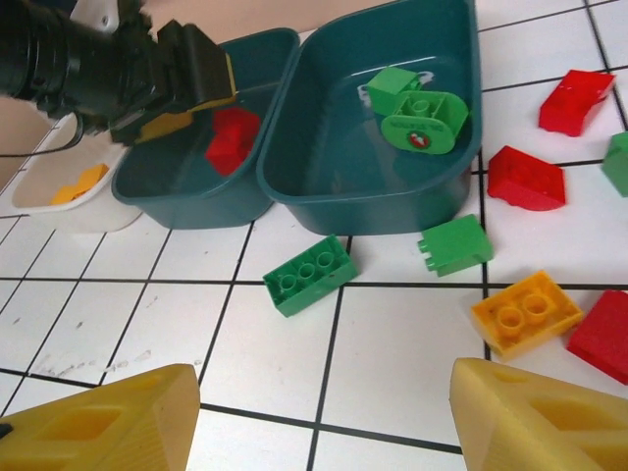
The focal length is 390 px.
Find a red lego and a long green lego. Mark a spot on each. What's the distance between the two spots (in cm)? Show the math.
Red lego: at (522, 181), depth ~ 25.8 cm
Long green lego: at (615, 161), depth ~ 25.1 cm
Offset across the image ~ 5.9 cm
Depth offset = 25.8 - 25.1 = 0.7 cm
Total distance = sqrt(offset across the image**2 + depth offset**2) = sqrt(5.9**2 + 0.7**2) = 5.9 cm
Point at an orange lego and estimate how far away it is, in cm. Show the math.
Location: (533, 311)
Opposite edges: (483, 338), (565, 294)
Size in the image = sqrt((565 - 483)**2 + (338 - 294)**2) = 93 px
Actual size ~ 5.0 cm
Distance = focal length * actual size / size in the image = 390 * 5.0 / 93 = 21.0 cm
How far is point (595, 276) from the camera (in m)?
0.233
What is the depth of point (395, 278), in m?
0.281
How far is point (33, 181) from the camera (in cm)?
46.2
